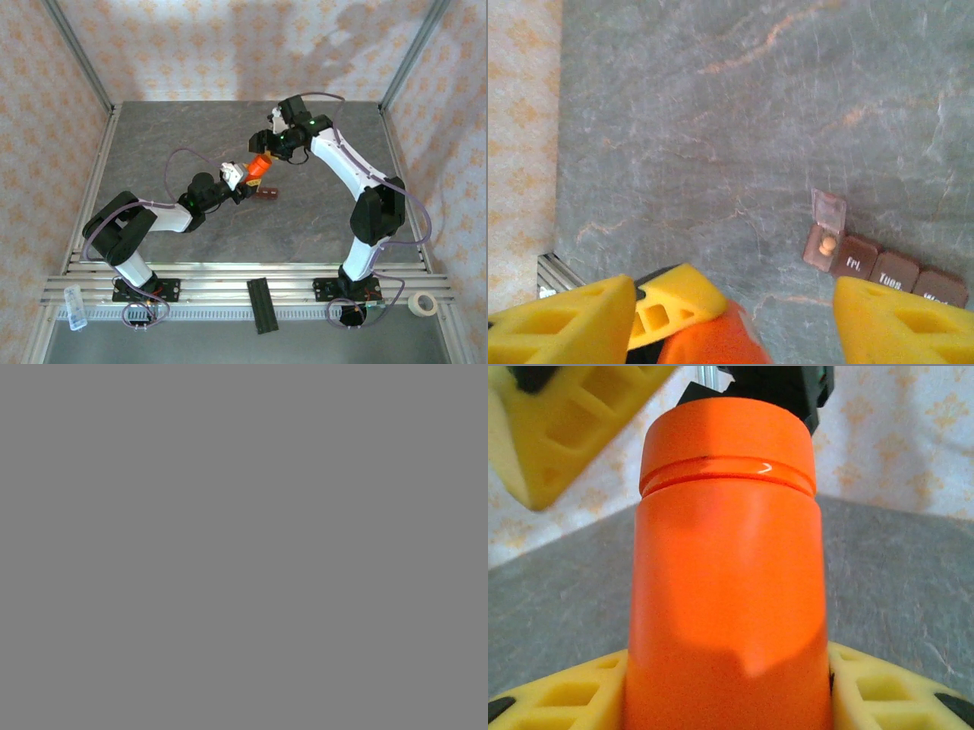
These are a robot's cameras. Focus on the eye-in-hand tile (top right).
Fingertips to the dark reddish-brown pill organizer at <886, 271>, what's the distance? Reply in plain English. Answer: 17.3 cm away.
